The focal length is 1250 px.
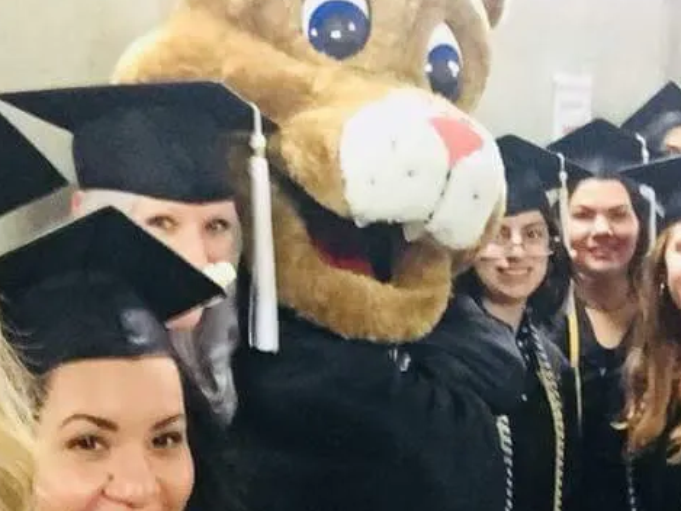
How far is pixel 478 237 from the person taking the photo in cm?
201

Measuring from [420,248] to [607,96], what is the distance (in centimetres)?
229

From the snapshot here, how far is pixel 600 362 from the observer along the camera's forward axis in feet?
9.18

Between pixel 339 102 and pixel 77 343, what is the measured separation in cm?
66

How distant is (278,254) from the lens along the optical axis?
192 cm

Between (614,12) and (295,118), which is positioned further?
(614,12)

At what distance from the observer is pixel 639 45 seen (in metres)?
4.30

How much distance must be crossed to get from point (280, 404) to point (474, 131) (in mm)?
519

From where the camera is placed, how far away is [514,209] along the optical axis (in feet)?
8.31

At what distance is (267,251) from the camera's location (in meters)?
1.76

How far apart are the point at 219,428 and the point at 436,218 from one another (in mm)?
494

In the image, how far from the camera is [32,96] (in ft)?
5.39

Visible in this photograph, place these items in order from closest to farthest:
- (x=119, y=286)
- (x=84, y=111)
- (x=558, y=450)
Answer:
(x=119, y=286) → (x=84, y=111) → (x=558, y=450)

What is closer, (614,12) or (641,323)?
(641,323)

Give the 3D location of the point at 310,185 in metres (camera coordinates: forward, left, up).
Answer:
(1.86, 0.04, 0.10)

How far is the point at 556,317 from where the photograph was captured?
2.77 meters

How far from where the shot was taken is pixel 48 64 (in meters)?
1.91

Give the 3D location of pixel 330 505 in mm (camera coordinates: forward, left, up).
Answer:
(1974, 16, -397)

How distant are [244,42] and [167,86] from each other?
247mm

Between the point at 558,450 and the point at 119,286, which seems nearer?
the point at 119,286

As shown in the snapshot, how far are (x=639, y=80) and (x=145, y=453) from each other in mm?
3283

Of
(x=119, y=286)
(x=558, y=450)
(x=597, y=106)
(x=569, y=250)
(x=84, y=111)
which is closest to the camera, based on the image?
(x=119, y=286)

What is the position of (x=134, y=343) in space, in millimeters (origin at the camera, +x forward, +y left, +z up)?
(1405, 229, -98)
